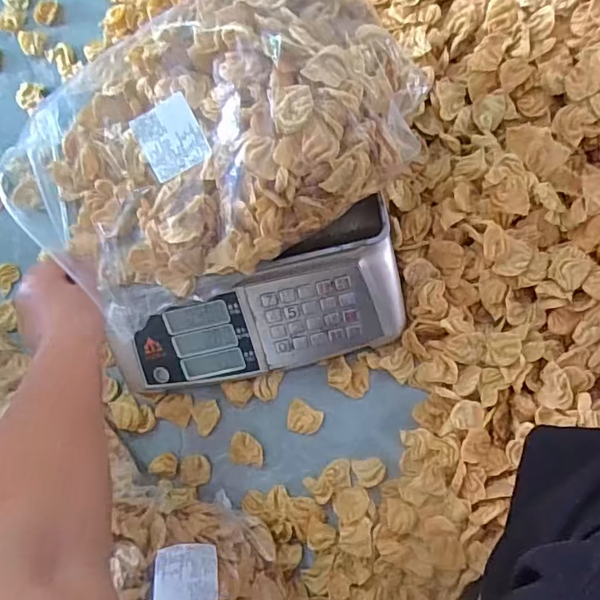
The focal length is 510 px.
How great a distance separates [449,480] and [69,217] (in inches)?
20.03

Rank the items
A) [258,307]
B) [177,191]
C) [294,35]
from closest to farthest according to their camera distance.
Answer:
[294,35] < [177,191] < [258,307]

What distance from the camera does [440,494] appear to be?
54.3 centimetres

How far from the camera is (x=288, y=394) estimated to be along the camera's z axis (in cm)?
61.4

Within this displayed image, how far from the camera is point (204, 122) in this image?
0.512m

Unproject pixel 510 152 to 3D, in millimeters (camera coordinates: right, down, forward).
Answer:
(232, -160, 561)

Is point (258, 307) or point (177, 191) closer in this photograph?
point (177, 191)

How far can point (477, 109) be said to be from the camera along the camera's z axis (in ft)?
1.930

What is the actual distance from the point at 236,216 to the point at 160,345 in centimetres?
19.4

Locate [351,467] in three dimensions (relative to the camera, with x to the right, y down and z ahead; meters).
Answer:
(0.061, 0.199, 0.587)

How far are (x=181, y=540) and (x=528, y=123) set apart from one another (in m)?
0.579

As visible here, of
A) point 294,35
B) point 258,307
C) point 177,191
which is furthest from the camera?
point 258,307

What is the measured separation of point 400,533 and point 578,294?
1.064ft

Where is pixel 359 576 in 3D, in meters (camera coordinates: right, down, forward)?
(0.067, 0.314, 0.551)

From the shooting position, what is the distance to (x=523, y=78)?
55.9 cm

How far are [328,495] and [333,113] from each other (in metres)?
0.406

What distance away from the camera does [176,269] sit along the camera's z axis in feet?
1.702

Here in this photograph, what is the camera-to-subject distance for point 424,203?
0.604 metres

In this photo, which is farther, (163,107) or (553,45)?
(553,45)

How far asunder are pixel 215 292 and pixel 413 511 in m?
0.321

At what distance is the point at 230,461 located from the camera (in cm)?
61.3

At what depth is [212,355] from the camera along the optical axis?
608 mm

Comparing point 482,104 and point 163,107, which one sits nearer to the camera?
point 163,107
